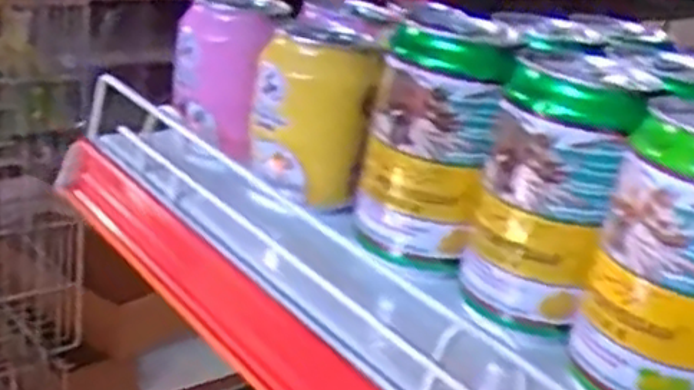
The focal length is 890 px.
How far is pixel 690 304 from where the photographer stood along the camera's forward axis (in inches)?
12.39

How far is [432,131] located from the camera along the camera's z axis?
39.2cm

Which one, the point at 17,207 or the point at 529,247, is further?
the point at 17,207

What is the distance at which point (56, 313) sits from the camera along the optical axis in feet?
4.19

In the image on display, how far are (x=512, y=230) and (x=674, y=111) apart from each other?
83 mm

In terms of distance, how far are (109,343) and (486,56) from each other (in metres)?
1.17

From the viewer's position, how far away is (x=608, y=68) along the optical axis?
14.85 inches

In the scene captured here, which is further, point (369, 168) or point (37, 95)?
point (37, 95)

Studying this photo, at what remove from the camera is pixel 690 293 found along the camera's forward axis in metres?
0.31

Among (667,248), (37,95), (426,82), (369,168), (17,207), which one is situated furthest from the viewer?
(17,207)

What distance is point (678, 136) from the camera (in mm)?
314

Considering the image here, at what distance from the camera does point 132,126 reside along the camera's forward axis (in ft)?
1.64

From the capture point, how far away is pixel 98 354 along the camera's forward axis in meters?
1.42

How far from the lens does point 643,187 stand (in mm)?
316

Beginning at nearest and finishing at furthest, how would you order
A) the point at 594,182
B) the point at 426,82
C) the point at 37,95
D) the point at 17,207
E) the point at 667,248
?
the point at 667,248 < the point at 594,182 < the point at 426,82 < the point at 37,95 < the point at 17,207

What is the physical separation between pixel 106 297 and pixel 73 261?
3.64 inches

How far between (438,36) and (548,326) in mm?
135

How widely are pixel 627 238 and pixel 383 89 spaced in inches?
5.48

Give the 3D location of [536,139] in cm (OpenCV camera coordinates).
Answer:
(7.6, -2.2, 35.4)

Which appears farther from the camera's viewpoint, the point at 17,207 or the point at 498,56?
the point at 17,207

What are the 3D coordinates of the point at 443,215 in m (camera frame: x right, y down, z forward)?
(0.044, 0.009, 0.406)

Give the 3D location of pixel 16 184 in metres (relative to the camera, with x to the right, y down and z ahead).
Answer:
(-0.573, -0.019, 1.552)

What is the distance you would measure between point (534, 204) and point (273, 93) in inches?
6.18
